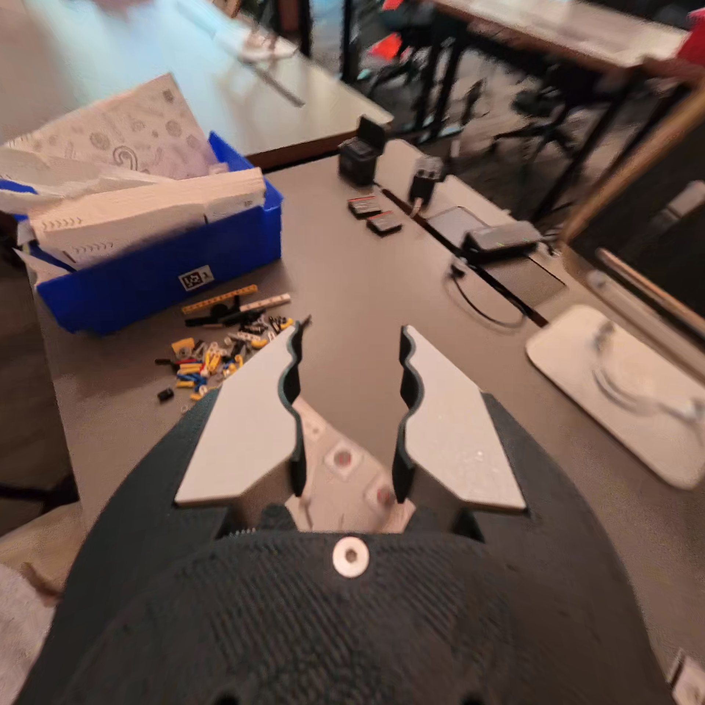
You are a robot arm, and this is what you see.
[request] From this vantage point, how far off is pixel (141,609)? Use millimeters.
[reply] Maybe 44 millimeters.
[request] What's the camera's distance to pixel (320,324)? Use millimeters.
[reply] 414 millimeters, roughly.
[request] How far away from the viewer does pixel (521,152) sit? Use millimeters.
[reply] Roughly 2223 millimeters.
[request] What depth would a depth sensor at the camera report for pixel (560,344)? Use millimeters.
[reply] Maybe 419 millimeters.
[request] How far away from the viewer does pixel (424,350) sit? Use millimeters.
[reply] Pixel (424,350) sits about 111 millimeters away.
